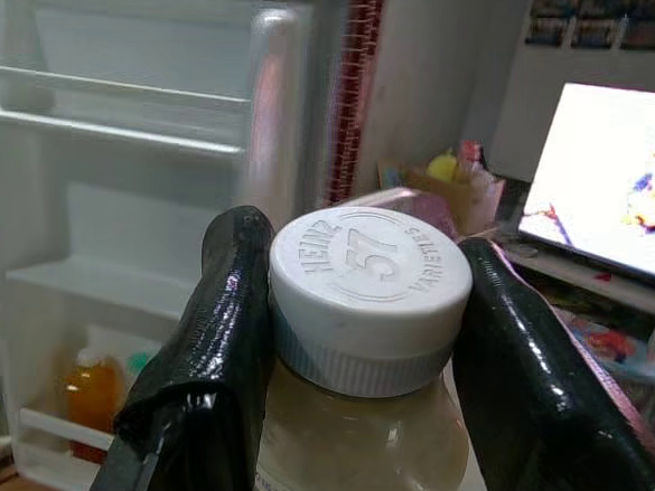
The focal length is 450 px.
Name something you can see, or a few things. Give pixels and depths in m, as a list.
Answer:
- Heinz jar (362,386): 0.076 m

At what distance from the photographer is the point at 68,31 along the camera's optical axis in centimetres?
52.6

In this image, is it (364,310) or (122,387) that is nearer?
(364,310)

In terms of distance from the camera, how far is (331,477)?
3.37 inches

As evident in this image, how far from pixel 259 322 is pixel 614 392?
5.1 cm

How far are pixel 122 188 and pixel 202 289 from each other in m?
0.563

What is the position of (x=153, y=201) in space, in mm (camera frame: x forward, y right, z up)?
(565, -218, 54)

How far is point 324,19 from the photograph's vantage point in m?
0.412

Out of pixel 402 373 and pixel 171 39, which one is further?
pixel 171 39

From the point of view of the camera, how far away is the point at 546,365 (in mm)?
62

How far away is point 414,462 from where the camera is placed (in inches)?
3.37

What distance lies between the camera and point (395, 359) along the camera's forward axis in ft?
0.241

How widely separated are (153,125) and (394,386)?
1.507ft

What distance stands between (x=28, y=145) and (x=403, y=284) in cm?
59.8

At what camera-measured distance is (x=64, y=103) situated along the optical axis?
49.5 cm

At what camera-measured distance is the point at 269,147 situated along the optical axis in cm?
42.7

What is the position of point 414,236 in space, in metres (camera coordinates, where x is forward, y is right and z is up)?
(0.090, 0.017, 0.002)

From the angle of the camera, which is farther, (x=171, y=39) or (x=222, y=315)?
(x=171, y=39)
